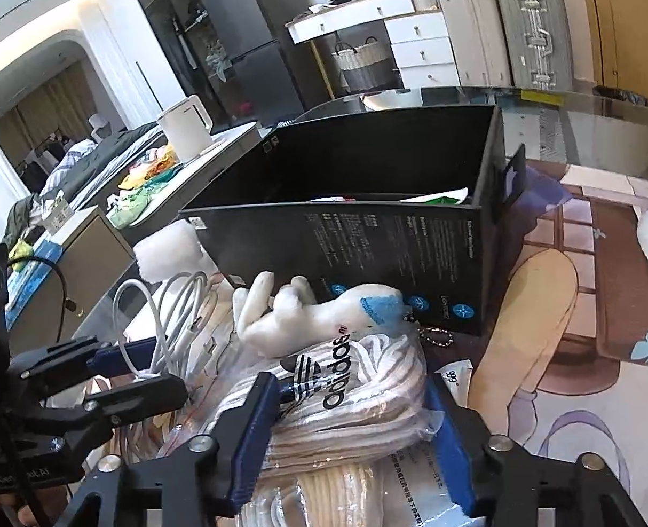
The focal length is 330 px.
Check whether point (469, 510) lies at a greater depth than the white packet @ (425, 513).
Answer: No.
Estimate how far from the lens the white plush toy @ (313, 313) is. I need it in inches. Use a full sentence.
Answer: From the lens, the white plush toy @ (313, 313) is about 5.9 inches away.
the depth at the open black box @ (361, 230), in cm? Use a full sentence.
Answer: The range from the camera to the open black box @ (361, 230) is 13.4 centimeters.
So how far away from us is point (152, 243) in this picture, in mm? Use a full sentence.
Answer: The distance between the lens and point (152, 243) is 189 millimeters.
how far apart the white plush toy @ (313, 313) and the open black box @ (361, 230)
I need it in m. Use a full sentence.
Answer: The straight-line distance between the white plush toy @ (313, 313) and the open black box @ (361, 230) is 0.044 meters.
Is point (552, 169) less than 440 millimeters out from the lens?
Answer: Yes.
